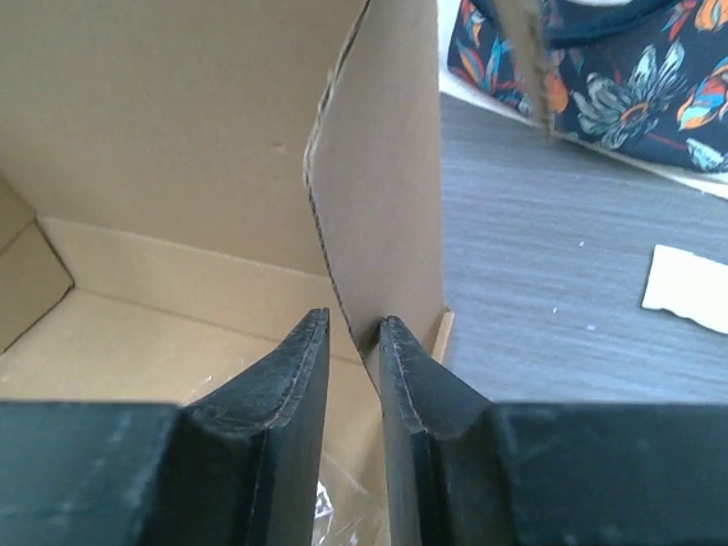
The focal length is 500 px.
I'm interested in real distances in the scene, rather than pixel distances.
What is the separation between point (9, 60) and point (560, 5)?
26.2cm

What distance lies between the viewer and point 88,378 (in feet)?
0.944

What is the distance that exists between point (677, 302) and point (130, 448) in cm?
31.8

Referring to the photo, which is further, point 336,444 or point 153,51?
point 336,444

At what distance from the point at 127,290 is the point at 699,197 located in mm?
381

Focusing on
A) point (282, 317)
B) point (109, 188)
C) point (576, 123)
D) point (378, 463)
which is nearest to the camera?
point (109, 188)

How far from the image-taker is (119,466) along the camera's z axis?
32 mm

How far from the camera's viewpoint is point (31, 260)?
0.291 metres

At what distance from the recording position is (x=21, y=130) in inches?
8.32

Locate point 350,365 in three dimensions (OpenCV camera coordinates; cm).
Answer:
(-0.8, 5.2, 28.2)

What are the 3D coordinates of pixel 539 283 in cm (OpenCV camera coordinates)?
(10.7, 0.7, 30.6)

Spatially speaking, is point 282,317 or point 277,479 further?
point 282,317

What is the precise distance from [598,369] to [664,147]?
161mm

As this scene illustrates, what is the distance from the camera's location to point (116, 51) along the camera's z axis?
155 millimetres

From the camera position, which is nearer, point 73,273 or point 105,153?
point 105,153

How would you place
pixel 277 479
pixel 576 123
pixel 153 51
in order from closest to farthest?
pixel 277 479 → pixel 153 51 → pixel 576 123

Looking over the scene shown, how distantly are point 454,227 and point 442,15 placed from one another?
184mm

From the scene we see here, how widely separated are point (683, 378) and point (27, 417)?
0.299 meters

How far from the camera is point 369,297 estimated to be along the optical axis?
14.6cm

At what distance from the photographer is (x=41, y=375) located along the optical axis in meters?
0.291

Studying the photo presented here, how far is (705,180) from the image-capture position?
0.336 m

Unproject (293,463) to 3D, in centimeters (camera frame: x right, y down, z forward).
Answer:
(-1.2, 3.1, 8.2)

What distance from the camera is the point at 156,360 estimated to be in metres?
0.292
